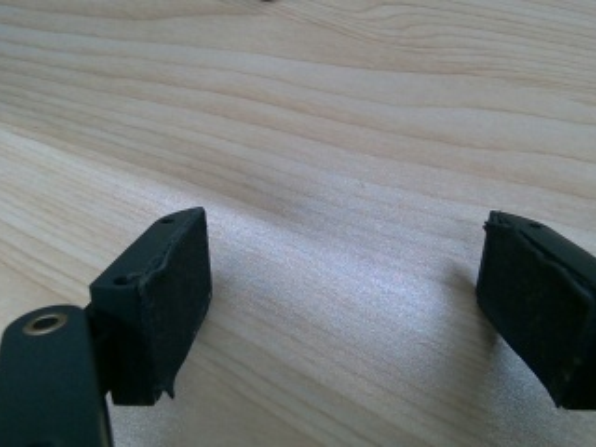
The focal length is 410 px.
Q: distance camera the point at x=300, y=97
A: 14 cm.
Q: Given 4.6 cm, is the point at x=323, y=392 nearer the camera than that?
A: No.
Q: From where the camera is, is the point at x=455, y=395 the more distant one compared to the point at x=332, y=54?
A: No.
